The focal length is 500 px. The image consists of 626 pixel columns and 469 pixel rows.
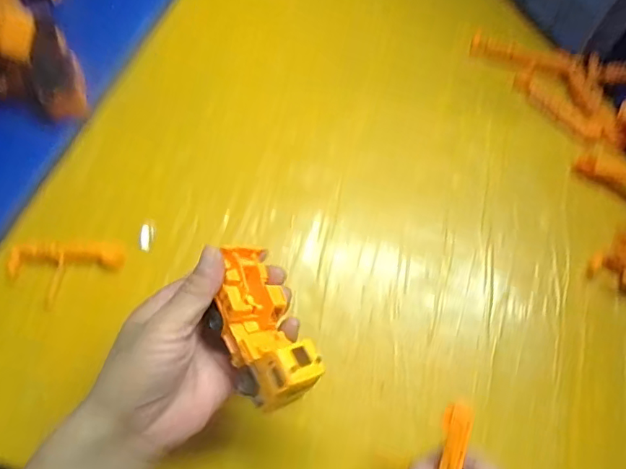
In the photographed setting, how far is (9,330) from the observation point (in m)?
0.42

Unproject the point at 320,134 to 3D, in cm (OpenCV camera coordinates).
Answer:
(0.7, -9.9, 49.6)

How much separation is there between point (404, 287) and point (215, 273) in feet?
0.59

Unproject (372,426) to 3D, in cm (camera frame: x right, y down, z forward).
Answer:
(4.6, 14.7, 38.6)

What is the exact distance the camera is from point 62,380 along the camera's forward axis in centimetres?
40.8

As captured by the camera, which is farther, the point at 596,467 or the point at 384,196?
the point at 384,196

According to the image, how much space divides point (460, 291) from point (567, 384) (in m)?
0.11

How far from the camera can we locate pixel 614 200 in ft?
1.51

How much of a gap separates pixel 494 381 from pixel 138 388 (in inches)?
10.62

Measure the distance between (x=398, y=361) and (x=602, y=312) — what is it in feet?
0.59

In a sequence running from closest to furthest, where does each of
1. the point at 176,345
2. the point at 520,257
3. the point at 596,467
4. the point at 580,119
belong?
the point at 176,345
the point at 596,467
the point at 520,257
the point at 580,119

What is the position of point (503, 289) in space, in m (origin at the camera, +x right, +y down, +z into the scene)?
(0.162, 0.047, 0.429)

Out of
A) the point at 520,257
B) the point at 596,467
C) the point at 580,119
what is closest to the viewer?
the point at 596,467

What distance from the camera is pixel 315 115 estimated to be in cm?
50.4

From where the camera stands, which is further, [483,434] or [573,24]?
[573,24]

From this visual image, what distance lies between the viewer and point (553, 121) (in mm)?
492

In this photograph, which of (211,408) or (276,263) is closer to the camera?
(211,408)

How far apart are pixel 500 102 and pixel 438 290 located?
21.0 cm

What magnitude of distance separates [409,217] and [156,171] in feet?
0.80

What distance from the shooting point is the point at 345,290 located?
16.99 inches

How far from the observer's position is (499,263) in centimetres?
43.9

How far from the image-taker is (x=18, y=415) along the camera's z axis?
1.286 feet

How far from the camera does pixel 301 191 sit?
47.2 cm
